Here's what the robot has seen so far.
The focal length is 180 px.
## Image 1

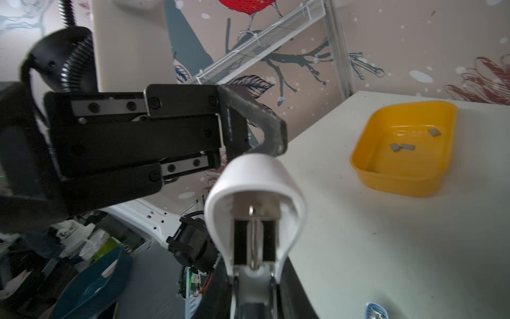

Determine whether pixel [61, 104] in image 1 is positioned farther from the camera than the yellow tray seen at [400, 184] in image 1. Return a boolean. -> False
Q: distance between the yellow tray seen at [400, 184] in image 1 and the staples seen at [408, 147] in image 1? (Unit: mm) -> 144 mm.
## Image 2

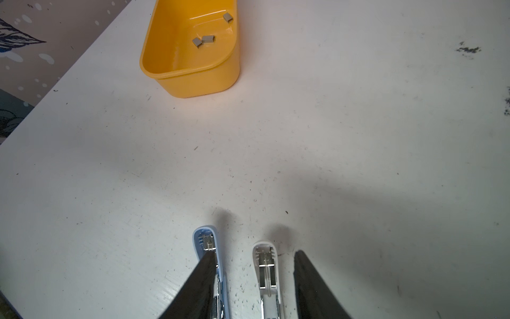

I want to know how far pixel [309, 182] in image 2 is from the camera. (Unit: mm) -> 236 mm.
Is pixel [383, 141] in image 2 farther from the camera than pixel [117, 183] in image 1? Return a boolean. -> True
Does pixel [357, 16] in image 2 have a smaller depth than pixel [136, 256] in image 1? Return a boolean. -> True
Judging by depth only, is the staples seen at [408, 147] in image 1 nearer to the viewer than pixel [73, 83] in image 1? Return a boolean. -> False
